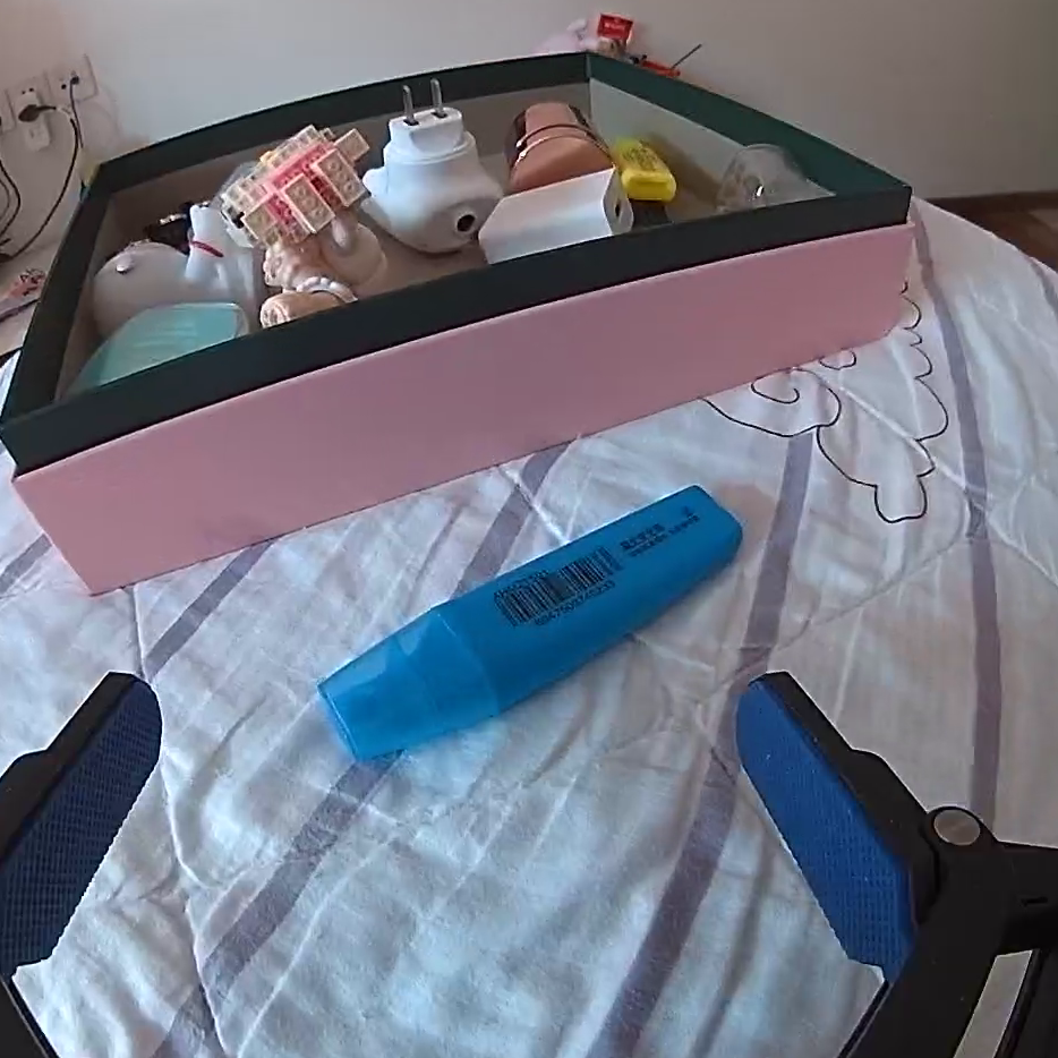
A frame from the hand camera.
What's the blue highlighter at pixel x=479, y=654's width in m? approximately 0.025 meters
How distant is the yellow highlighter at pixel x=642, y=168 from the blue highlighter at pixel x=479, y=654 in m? approximately 0.215 meters
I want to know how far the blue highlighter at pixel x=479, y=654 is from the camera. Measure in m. approximately 0.133 meters
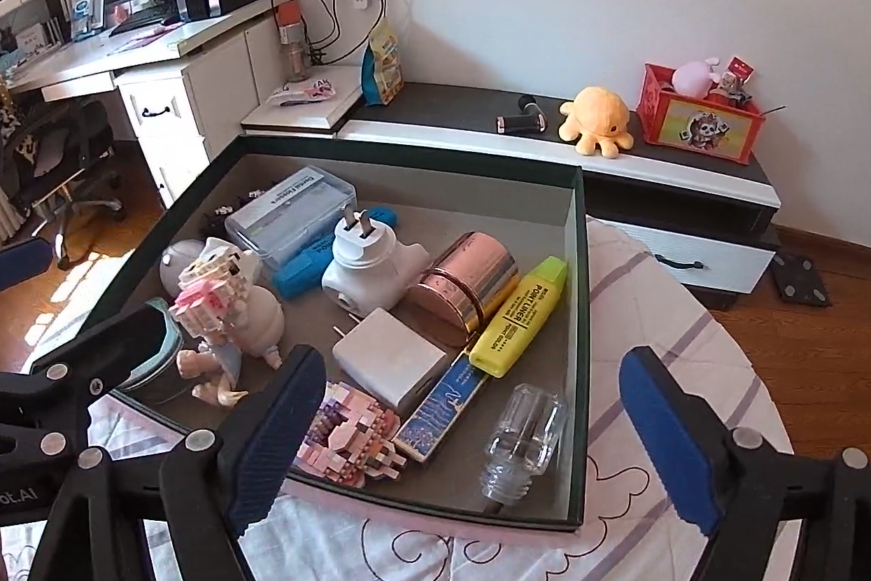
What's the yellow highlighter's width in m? approximately 0.025 meters
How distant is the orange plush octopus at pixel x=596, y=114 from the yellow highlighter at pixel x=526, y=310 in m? approximately 0.853 meters
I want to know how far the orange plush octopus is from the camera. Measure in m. approximately 0.973 meters
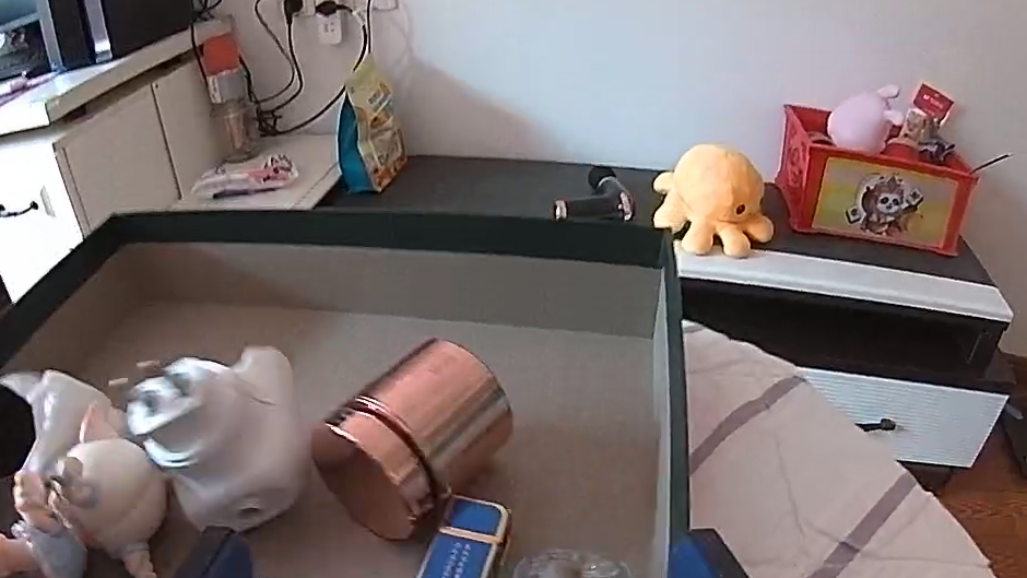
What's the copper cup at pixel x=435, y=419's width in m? approximately 0.042 meters
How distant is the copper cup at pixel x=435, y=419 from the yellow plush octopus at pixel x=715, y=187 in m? approximately 0.869 meters
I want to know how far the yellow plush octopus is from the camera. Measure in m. approximately 0.924 meters
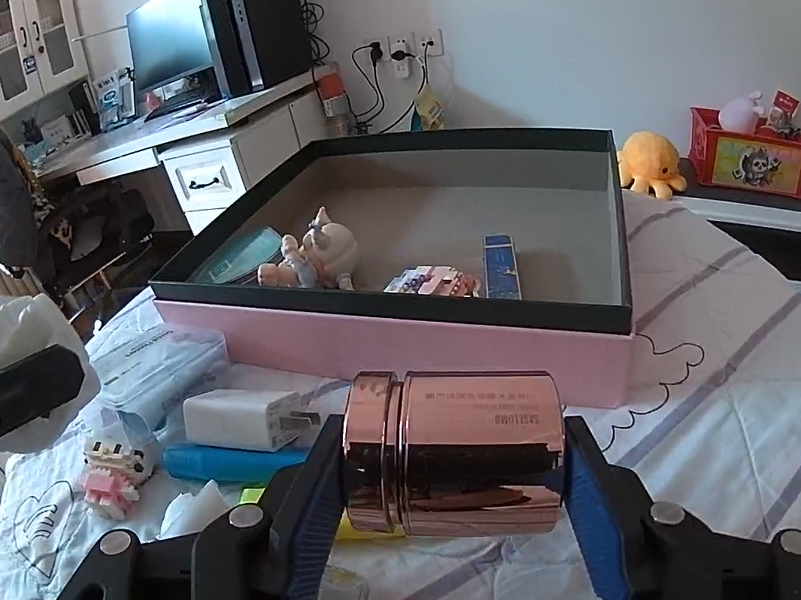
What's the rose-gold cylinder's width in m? approximately 0.050 meters
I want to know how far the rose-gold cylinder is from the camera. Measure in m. approximately 0.100 meters
